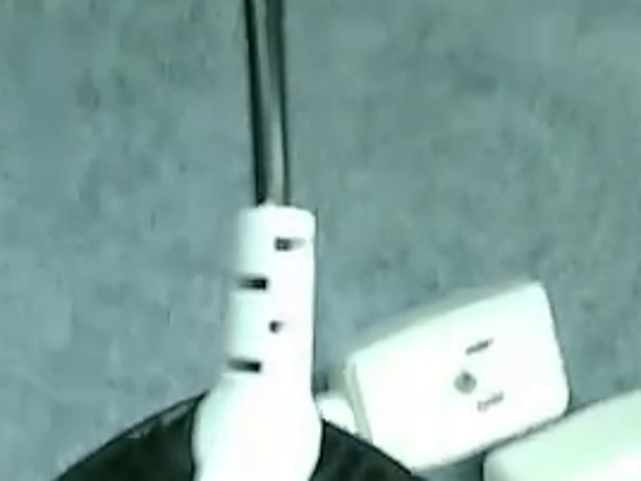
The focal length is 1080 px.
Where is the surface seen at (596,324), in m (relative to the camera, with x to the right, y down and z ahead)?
(0.067, 0.020, 0.261)

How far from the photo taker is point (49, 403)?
0.699 ft

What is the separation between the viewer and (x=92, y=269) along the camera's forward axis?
21.4cm

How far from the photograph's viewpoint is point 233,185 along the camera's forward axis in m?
0.223

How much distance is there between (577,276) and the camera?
0.842ft

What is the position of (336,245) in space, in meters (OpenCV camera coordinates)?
(0.003, 0.001, 0.232)

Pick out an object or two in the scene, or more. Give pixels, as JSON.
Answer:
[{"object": "white two-prong plug", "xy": [269, 293]}]

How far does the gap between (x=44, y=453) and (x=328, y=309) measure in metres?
0.065

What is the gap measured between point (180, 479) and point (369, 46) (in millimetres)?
139

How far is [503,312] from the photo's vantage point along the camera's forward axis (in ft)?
0.809

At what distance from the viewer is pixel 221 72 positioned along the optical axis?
0.219m

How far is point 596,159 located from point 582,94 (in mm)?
16

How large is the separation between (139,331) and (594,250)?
0.110m

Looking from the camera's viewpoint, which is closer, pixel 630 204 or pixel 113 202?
pixel 113 202

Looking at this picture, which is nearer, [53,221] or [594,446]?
[53,221]

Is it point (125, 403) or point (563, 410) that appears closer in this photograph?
point (125, 403)

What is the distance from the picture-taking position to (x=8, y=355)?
8.26 inches

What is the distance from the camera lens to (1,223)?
8.15 inches
